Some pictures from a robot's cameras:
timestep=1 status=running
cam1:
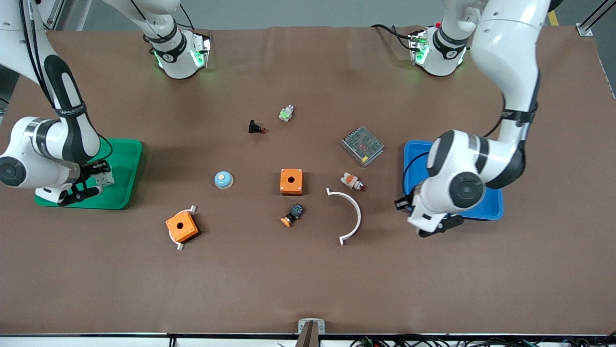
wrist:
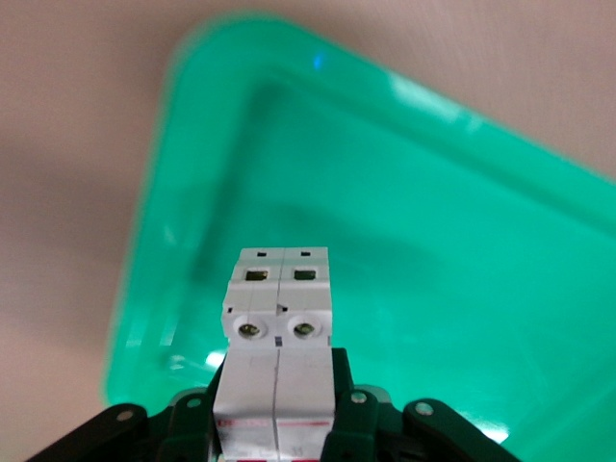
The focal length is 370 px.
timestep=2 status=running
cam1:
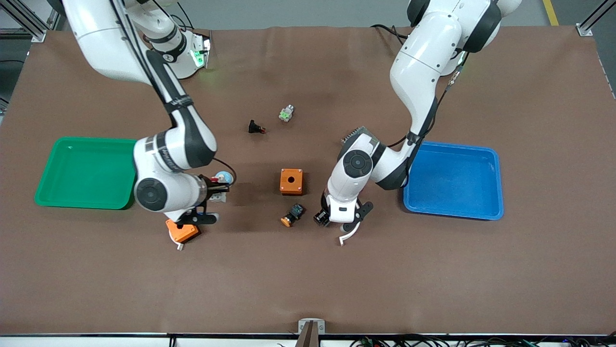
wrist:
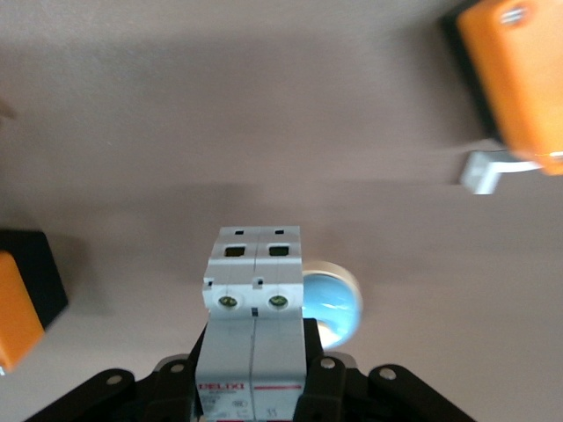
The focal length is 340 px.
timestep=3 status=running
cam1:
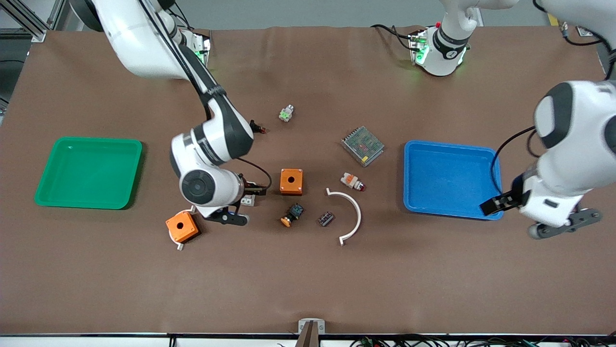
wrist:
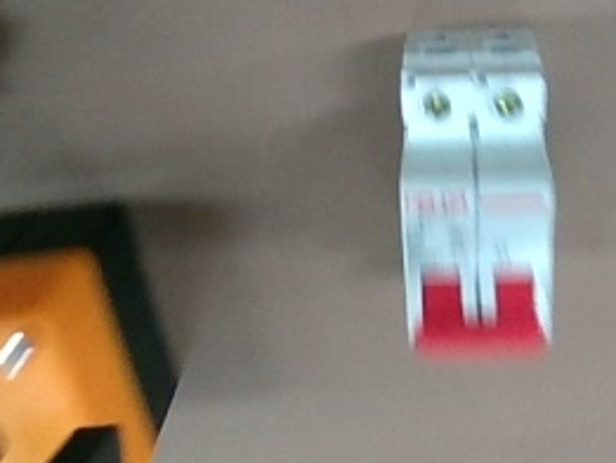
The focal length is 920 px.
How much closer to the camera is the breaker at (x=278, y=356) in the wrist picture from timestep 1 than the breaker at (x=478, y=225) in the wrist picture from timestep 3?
9.3 centimeters
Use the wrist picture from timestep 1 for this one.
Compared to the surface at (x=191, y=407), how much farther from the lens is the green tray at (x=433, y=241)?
8.4 centimeters
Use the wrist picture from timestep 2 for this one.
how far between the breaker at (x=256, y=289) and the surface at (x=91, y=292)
22.0 centimeters
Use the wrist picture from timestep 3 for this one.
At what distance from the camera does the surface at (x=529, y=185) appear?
21.6 centimeters
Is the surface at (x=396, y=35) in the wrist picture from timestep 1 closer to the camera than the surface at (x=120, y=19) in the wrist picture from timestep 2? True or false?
True
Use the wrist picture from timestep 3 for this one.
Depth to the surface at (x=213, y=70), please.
27.8 centimeters
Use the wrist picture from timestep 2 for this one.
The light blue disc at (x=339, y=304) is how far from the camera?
22.7 centimeters
